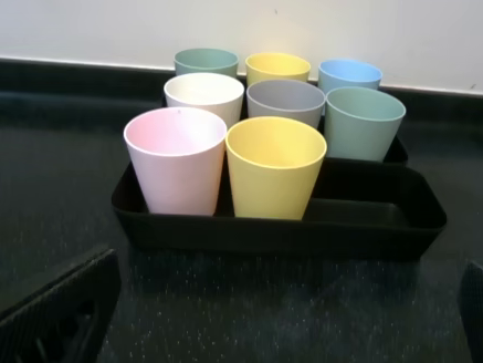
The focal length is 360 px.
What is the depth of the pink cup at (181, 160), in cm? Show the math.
True span ~ 6.6 cm
Edges: (131, 159), (222, 162)
Span in pixels = sqrt((222 - 131)**2 + (162 - 159)**2) = 91 px
Depth = focal length * true span / span in pixels = 360 * 6.6 / 91 = 26.1 cm
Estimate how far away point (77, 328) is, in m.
0.09
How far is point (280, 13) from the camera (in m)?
0.44
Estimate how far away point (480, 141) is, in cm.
49.1
